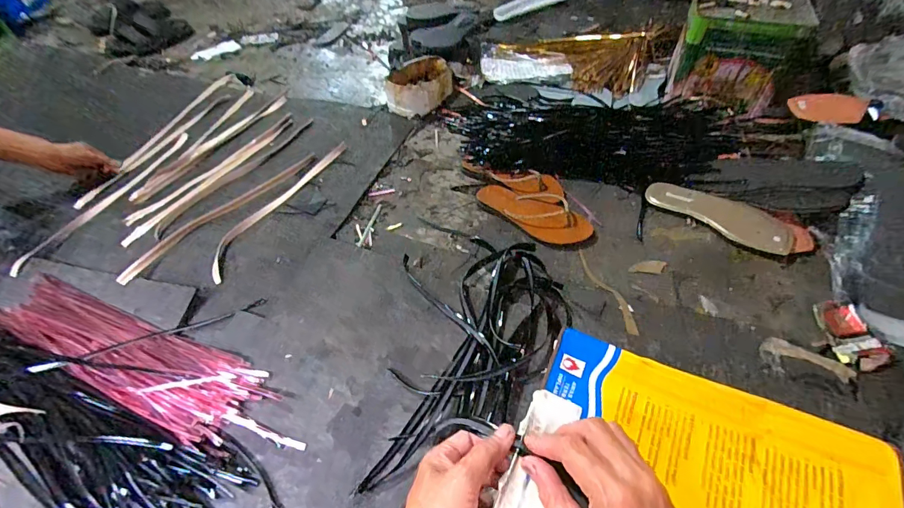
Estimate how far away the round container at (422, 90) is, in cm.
112.7
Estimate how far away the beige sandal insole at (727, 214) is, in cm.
81.7
